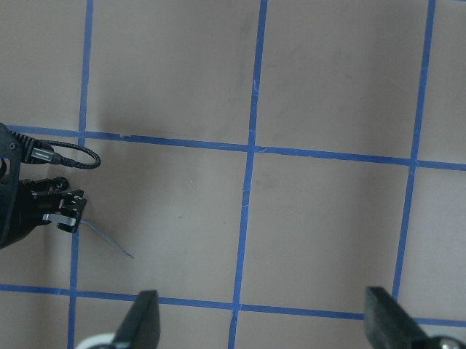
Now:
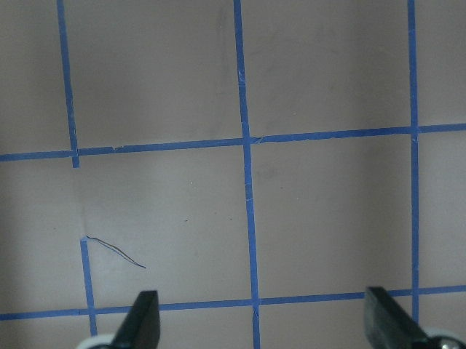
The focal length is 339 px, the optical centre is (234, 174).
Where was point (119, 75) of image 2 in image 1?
[137, 66]
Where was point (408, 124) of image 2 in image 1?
[408, 157]
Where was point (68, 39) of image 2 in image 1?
[93, 23]
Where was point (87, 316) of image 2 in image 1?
[67, 297]
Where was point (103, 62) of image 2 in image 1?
[124, 51]
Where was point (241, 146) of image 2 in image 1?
[245, 153]
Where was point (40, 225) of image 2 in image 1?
hidden
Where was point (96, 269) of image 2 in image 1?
[84, 252]
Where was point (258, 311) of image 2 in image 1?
[236, 316]
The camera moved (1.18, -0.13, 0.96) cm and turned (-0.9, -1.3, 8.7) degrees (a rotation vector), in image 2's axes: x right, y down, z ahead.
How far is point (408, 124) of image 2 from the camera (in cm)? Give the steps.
Same point in image 1: (408, 157)
Lens distortion: small
With the camera's turn undone = (408, 157) rotated by (0.9, 1.3, -8.7) degrees = (413, 124)
Disparity in x = 413 − 408 = 5 px, too small to triangulate
Depth by eye ≈ 47.6 cm
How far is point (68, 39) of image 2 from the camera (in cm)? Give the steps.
Same point in image 1: (93, 23)
Lens distortion: small
With the camera's turn undone = (93, 23) rotated by (0.9, 1.3, -8.7) degrees = (80, 41)
Disparity in x = 80 − 68 = 12 px
Pixels from centre = 80 − 234 = -154 px
Depth = (focal length × move right − pixels from centre × move ahead) ÷ disparity = (339 × 1.18 − (-154) × 0.96) ÷ 12 = (400.02 − (-147.84)) ÷ 12 = 547.86 ÷ 12 = 45.7 cm
